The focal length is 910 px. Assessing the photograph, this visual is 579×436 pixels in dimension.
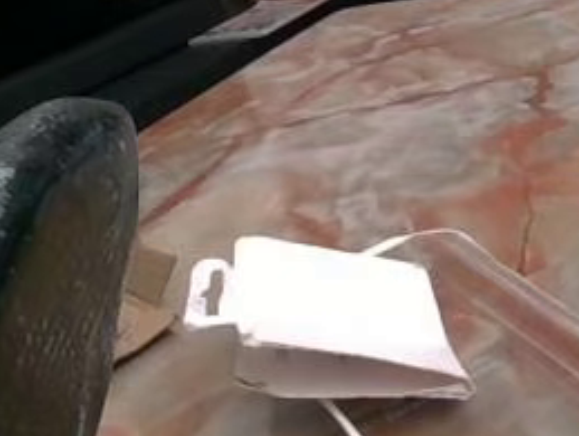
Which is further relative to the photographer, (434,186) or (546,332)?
(434,186)

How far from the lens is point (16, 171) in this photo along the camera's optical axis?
7.5cm

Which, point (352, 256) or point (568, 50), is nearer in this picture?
point (352, 256)

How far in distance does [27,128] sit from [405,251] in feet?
1.118

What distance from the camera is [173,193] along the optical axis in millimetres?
598

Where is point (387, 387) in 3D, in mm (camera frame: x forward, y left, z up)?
(307, -34, -58)

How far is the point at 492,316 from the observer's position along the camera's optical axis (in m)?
0.353

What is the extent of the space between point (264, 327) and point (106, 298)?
0.213 meters

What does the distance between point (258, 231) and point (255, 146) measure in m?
0.148

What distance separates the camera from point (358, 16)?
921 mm

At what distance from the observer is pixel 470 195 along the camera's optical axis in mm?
465

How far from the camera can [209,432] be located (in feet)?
1.129

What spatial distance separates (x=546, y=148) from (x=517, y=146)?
0.061 ft

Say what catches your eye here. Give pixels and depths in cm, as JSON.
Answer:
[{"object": "white card", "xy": [356, 320], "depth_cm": 32.0}]

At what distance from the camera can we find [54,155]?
0.258 ft

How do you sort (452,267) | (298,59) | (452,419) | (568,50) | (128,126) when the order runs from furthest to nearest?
(298,59), (568,50), (452,267), (452,419), (128,126)

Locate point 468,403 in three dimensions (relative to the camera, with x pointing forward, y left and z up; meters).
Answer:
(0.312, -0.062, -0.065)

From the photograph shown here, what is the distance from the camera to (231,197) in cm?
56.0
